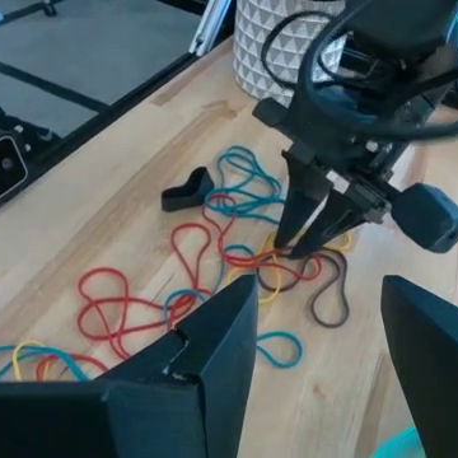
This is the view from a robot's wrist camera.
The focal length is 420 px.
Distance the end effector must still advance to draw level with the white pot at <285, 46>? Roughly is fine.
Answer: Along the gripper's pointing direction, the white pot at <285, 46> lies ahead of the fingertips by 38 cm.
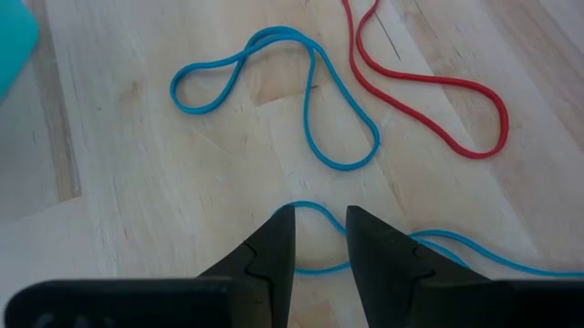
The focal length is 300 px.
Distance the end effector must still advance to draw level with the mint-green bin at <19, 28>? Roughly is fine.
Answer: Along the gripper's pointing direction, the mint-green bin at <19, 28> lies ahead of the fingertips by 6 cm.
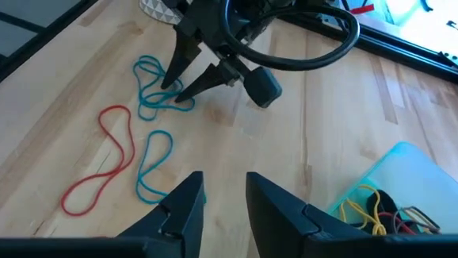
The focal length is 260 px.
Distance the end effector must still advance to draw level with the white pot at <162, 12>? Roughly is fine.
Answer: Along the gripper's pointing direction, the white pot at <162, 12> lies ahead of the fingertips by 37 cm.
